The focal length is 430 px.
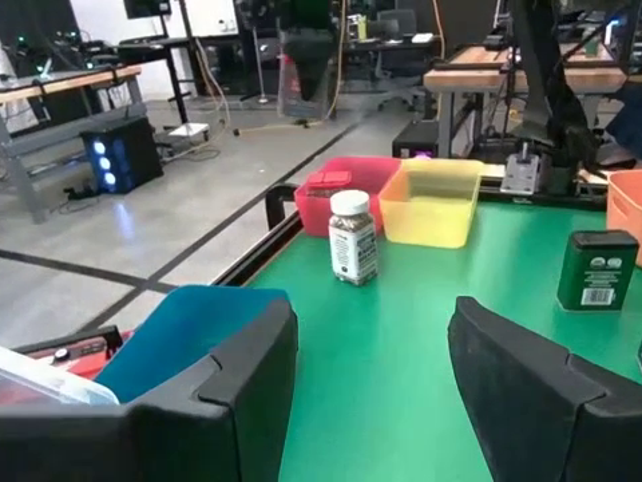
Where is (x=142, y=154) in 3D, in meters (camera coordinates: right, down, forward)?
(-1.406, -0.680, 3.444)

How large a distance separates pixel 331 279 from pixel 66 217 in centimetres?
308.1

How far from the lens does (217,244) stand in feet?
8.141

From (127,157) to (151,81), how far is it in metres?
1.942

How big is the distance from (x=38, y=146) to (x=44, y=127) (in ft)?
1.649

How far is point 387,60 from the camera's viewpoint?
4.366 meters

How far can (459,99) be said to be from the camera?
1.957 m

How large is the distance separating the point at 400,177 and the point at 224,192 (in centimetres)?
265.8

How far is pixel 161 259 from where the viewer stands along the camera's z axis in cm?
240.0

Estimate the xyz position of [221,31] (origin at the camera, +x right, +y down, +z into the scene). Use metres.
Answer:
(-1.097, -2.310, 4.804)

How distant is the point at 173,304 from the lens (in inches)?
17.04

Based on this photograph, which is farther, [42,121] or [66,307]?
[42,121]

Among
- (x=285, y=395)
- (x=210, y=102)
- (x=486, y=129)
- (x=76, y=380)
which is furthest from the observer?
(x=210, y=102)

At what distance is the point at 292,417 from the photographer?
37.4 cm

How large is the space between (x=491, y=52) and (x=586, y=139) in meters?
1.781

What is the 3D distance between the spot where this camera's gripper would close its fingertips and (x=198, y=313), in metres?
0.368

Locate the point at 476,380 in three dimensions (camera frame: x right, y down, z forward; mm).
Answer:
(32, 29, 88)

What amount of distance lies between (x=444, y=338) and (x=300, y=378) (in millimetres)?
151

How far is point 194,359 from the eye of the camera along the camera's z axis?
1.489 ft

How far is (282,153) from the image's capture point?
12.616ft

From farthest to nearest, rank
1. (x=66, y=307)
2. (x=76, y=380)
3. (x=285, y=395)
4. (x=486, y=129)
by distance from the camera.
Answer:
(x=486, y=129)
(x=66, y=307)
(x=76, y=380)
(x=285, y=395)

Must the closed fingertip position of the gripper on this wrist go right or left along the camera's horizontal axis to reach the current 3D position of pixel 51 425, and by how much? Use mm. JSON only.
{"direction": "left", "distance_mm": 35}

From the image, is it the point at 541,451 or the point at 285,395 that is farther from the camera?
the point at 285,395

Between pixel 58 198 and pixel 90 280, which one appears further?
pixel 58 198

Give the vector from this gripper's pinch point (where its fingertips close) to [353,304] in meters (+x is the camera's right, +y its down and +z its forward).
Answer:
(0.025, 0.053, 0.392)

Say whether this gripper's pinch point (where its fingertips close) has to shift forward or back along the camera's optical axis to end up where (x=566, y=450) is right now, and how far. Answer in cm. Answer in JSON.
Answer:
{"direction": "back", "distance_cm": 4.9}

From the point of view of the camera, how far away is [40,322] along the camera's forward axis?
77.95 inches
